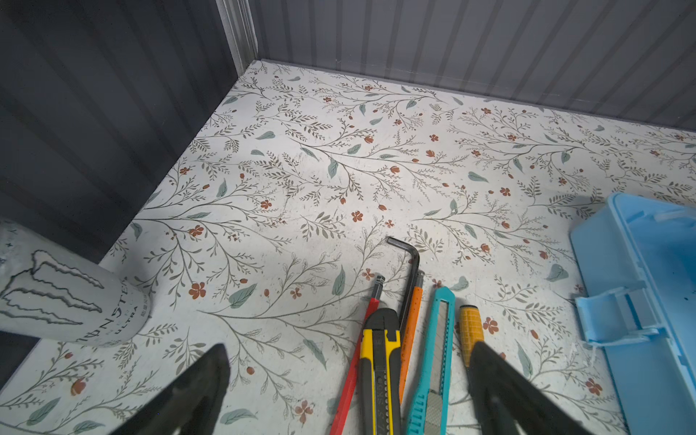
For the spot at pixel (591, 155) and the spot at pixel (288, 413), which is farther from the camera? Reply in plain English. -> Of the spot at pixel (591, 155) and the spot at pixel (288, 413), the camera is farther from the spot at pixel (591, 155).
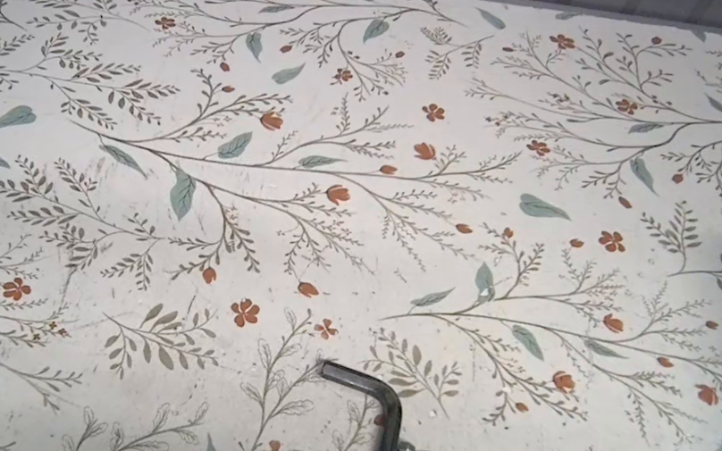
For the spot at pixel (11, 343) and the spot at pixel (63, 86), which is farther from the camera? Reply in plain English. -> Of the spot at pixel (11, 343) and the spot at pixel (63, 86), the camera is farther from the spot at pixel (63, 86).
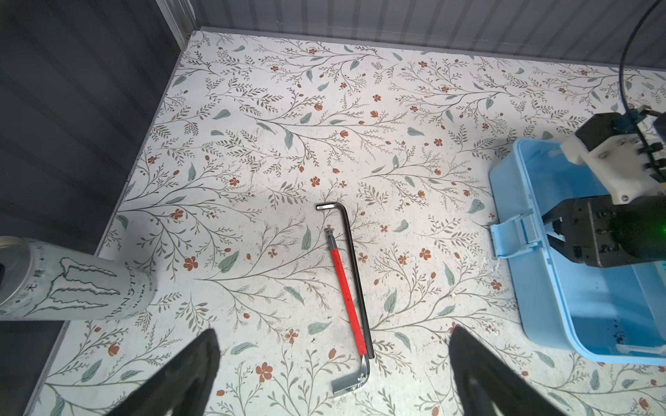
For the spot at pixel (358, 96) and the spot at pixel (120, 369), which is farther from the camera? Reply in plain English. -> Of the spot at pixel (358, 96) and the spot at pixel (120, 369), the camera is farther from the spot at pixel (358, 96).
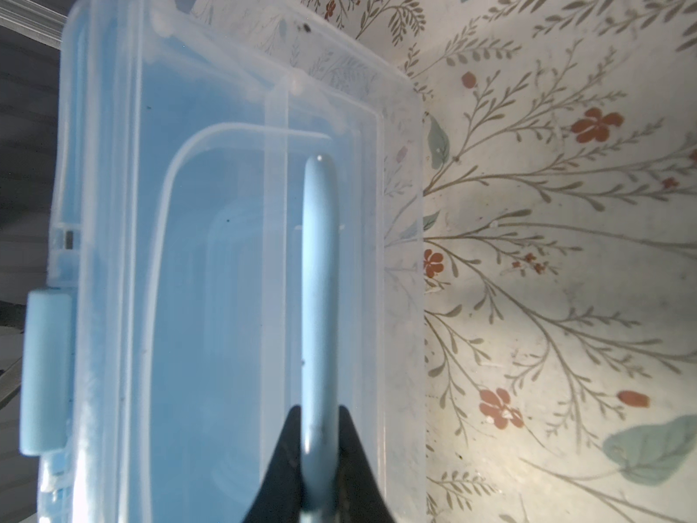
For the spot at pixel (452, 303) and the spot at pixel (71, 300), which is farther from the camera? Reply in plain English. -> Of the spot at pixel (452, 303) and the spot at pixel (71, 300), the camera is farther from the spot at pixel (452, 303).
